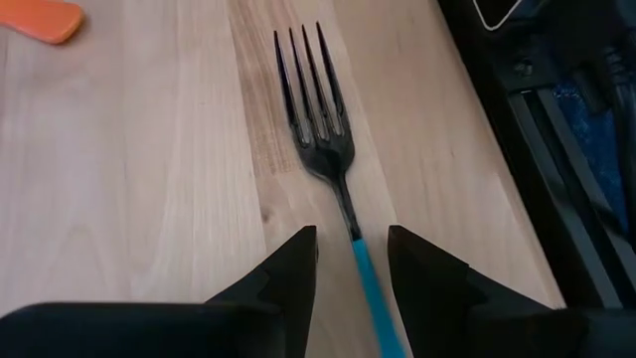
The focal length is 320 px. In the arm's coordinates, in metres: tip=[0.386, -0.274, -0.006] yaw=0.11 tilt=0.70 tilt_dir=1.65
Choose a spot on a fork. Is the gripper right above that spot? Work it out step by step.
Fork: pixel (325, 147)
Going straight down, the gripper lands at: (350, 239)
Offset right in the image ≈ -0.008 m
Offset up in the image ≈ 0.033 m
Image right, in the arm's axes = (cos(yaw), sin(yaw)) = (cos(0.11), sin(0.11)) = (0.994, 0.110)
Image up, in the arm's axes = (-sin(yaw), cos(yaw)) = (-0.110, 0.994)
Move = offset right · image right + offset up · image up = -0.008 · (0.994, 0.110) + 0.033 · (-0.110, 0.994) = (-0.012, 0.032) m
Target = tip + move = (0.386, -0.274) + (-0.012, 0.032) = (0.374, -0.242) m
Distance to move = √((-0.012)² + 0.032²) = 0.034 m
Lined up (within 0.02 m)? 0.034 ≥ 0.02, so no
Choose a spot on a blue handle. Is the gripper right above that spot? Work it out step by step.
Blue handle: pixel (383, 326)
Going straight down, the gripper lands at: (350, 239)
Offset right in the image ≈ 0.010 m
Offset up in the image ≈ -0.028 m
Image right, in the arm's axes = (cos(yaw), sin(yaw)) = (cos(0.11), sin(0.11)) = (0.994, 0.110)
Image up, in the arm's axes = (-sin(yaw), cos(yaw)) = (-0.110, 0.994)
Move = offset right · image right + offset up · image up = 0.010 · (0.994, 0.110) + (-0.028) · (-0.110, 0.994) = (0.013, -0.027) m
Target = tip + move = (0.386, -0.274) + (0.013, -0.027) = (0.399, -0.301) m
Distance to move = √(0.013² + (-0.027)²) = 0.030 m
Lined up (within 0.02 m)? 0.030 ≥ 0.02, so no
